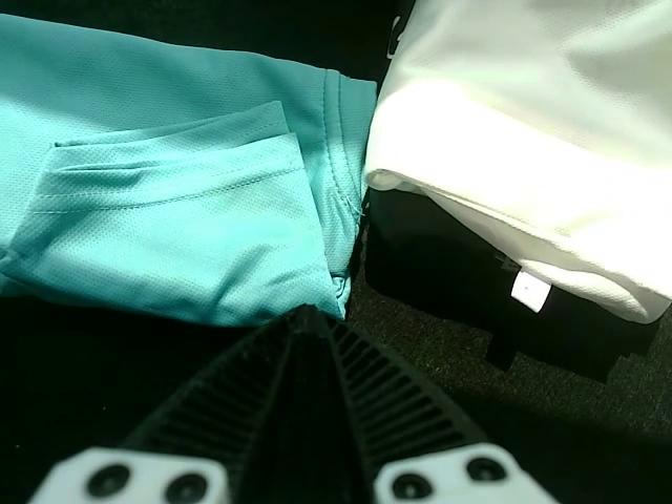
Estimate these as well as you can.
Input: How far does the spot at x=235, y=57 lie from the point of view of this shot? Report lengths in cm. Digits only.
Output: 23.6
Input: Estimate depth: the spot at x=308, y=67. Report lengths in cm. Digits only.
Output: 23.1
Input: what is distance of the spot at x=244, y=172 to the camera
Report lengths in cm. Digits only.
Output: 22.2
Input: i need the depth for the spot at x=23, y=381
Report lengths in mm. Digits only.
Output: 200
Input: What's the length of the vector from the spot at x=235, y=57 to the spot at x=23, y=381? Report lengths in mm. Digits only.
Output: 174
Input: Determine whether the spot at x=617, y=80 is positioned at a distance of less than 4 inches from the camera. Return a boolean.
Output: False
